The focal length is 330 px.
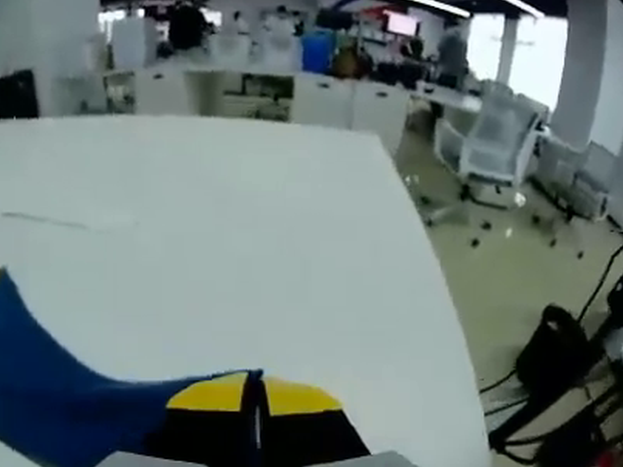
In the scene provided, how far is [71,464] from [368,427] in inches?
10.11

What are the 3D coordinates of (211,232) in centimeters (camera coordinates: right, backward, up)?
(-14.3, -45.4, 0.1)

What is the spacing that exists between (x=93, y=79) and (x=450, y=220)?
347.8cm

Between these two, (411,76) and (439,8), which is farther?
(439,8)

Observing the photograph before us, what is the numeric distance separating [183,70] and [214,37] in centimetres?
32.2

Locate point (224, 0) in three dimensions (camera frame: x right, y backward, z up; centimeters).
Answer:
(-169.7, -582.4, 524.0)

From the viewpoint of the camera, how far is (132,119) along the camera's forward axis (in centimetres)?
87.0

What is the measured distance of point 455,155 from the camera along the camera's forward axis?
1764 millimetres

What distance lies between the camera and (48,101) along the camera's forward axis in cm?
202.7

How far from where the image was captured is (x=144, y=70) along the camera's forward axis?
6.348ft

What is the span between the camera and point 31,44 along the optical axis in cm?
164.6

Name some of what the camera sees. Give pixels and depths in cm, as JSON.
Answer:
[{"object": "blue sleeve", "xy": [76, 395], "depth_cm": 21.4}]

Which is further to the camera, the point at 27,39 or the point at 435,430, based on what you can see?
the point at 27,39

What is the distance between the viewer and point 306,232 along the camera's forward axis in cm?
48.8

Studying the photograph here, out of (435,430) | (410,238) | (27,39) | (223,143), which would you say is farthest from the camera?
(27,39)

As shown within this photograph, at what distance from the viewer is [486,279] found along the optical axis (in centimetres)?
167.8

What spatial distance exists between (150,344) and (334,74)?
221.0 cm

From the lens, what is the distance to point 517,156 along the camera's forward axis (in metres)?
1.733
